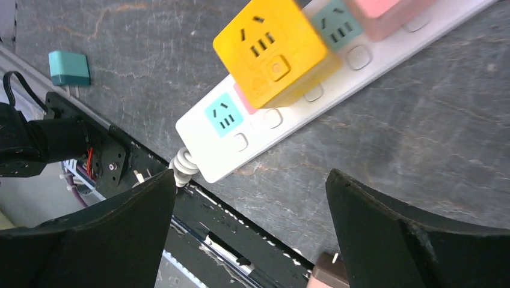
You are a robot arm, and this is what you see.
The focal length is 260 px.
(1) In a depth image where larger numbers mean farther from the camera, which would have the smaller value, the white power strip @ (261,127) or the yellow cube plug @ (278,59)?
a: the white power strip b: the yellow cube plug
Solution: b
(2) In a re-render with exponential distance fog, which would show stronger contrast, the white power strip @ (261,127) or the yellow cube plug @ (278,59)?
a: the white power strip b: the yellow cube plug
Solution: b
